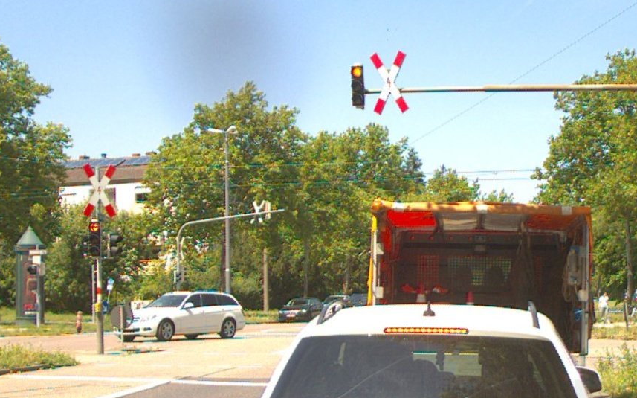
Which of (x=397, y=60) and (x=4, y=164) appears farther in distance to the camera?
(x=4, y=164)

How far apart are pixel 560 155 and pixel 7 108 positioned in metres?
31.7

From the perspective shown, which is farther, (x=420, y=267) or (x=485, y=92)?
(x=485, y=92)

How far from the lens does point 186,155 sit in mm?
74920

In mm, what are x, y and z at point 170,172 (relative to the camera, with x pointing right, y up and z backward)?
(-8958, 1518, -74900)

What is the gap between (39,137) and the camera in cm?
7252

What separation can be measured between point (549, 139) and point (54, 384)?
5133 centimetres

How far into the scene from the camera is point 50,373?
23600 millimetres

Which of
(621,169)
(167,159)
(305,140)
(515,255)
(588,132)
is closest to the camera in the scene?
(515,255)

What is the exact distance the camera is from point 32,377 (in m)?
22.3

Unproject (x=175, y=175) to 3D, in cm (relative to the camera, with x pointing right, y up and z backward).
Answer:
(-858, 129, -7403)

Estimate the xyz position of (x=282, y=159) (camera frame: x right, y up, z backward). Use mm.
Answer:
(-2257, 2399, -78583)

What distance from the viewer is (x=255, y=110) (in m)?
77.3

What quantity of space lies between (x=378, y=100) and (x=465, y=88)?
1.87 m

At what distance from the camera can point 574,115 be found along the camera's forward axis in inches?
2755

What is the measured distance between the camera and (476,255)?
14.9m

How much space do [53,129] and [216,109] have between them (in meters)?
10.5

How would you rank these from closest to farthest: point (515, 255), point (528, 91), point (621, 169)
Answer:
1. point (515, 255)
2. point (528, 91)
3. point (621, 169)

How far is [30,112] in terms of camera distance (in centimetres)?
7620

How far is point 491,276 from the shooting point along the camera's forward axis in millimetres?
14913

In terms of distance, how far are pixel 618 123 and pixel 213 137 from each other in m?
28.3

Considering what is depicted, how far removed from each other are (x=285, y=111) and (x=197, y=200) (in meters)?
8.82

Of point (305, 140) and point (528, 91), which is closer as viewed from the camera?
point (528, 91)
